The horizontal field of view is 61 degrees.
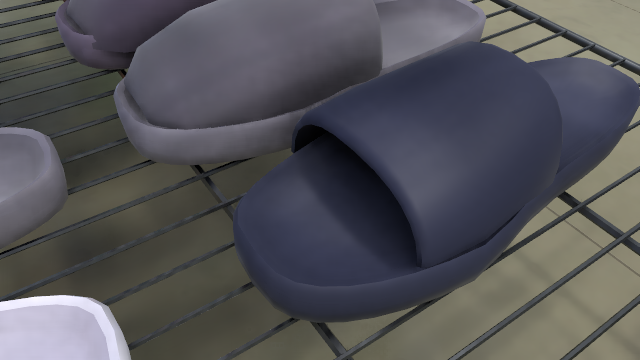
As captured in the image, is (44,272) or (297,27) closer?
(297,27)

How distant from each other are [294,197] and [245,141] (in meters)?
0.056

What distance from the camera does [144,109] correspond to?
0.313 metres

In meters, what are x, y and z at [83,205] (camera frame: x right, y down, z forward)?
(-0.273, 0.029, 0.625)

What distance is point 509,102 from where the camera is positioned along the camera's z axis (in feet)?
0.848

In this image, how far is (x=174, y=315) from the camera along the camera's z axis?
52.3 centimetres

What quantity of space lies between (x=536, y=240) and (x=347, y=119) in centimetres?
43.4

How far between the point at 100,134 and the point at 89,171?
0.242 ft

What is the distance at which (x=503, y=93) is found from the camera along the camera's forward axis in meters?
0.261

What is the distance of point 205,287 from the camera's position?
1.798ft

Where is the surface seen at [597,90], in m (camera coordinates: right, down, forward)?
(0.187, -0.060, 0.365)

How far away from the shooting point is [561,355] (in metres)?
0.507

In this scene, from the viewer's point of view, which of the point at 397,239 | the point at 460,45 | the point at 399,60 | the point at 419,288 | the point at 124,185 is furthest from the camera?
the point at 124,185

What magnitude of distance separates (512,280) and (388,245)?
0.362 meters

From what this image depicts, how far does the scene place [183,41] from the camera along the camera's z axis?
12.56 inches

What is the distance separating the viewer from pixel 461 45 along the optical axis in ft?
0.963

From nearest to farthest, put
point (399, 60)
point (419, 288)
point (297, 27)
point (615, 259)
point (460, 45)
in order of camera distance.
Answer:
point (419, 288)
point (460, 45)
point (297, 27)
point (399, 60)
point (615, 259)

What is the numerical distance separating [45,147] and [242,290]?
0.436ft

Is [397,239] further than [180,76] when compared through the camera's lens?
No

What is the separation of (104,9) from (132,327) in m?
0.294

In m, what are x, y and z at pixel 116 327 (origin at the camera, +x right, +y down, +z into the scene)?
(-0.080, 0.058, 0.212)

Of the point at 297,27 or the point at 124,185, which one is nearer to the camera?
the point at 297,27

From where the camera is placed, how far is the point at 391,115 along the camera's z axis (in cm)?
25.6
